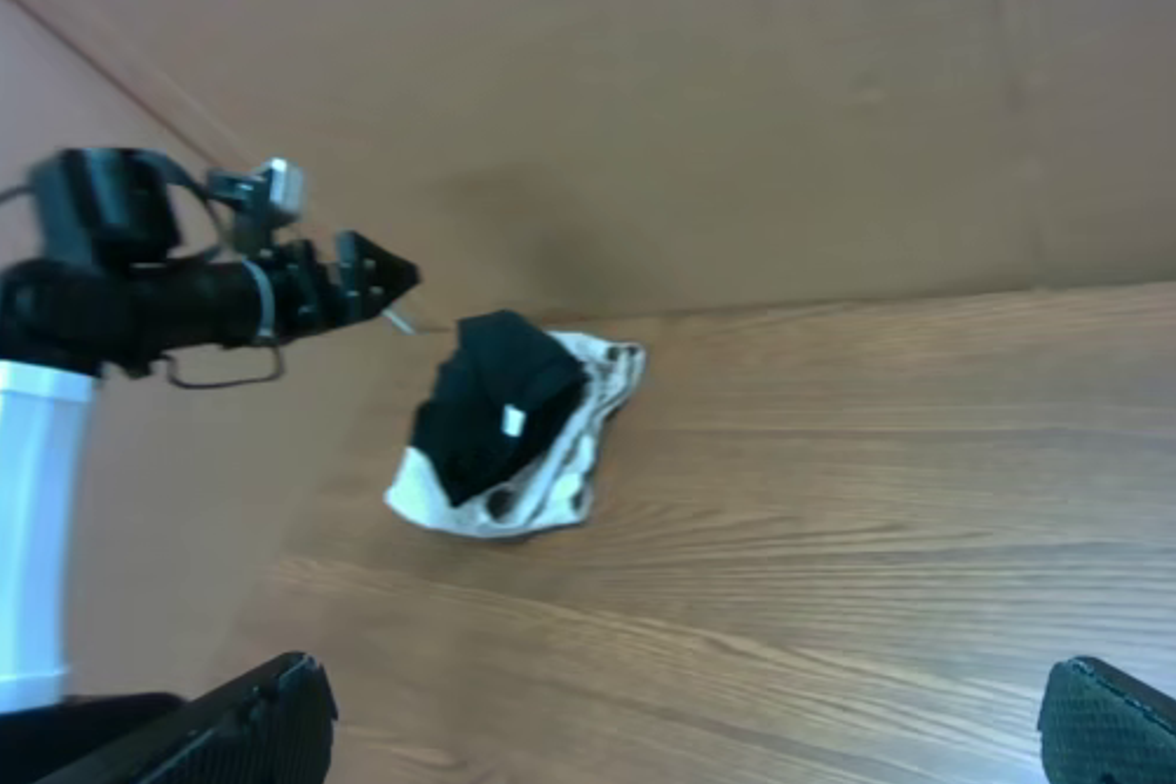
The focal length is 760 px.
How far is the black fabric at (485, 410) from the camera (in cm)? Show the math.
Actual size ~ 19.3 cm
Edges: (440, 476), (541, 331)
Size in the image = sqrt((541 - 440)**2 + (476 - 331)**2) = 177 px
Distance from the camera = focal length * actual size / size in the image = 760 * 19.3 / 177 = 82.9 cm
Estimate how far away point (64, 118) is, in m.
0.853
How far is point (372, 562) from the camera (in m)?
0.946
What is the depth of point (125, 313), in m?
0.450
